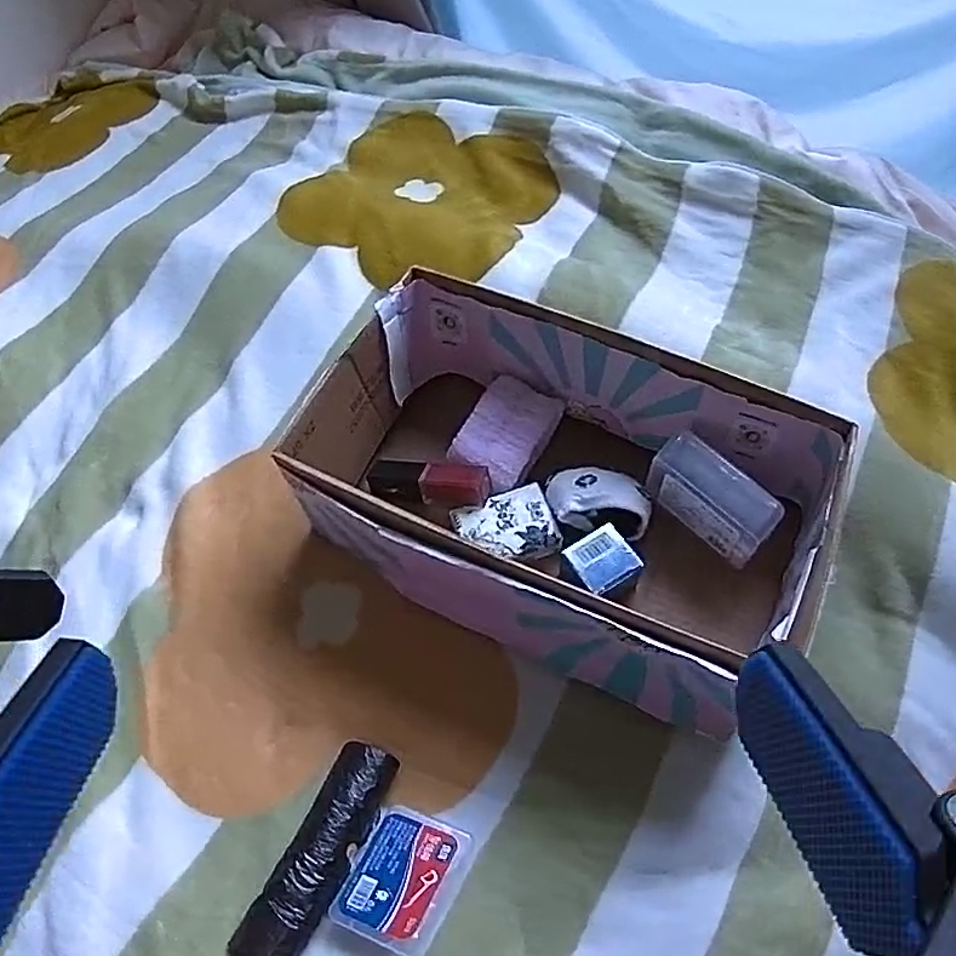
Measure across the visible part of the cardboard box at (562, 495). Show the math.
True span: about 20.5 cm
Endpoints: (501, 644), (628, 338)
Span in pixels = sqrt((628 - 501)^2 + (644 - 338)^2) = 331 px
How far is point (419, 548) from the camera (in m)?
0.400
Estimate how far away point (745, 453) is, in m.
0.453
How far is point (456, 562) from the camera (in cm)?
38.8
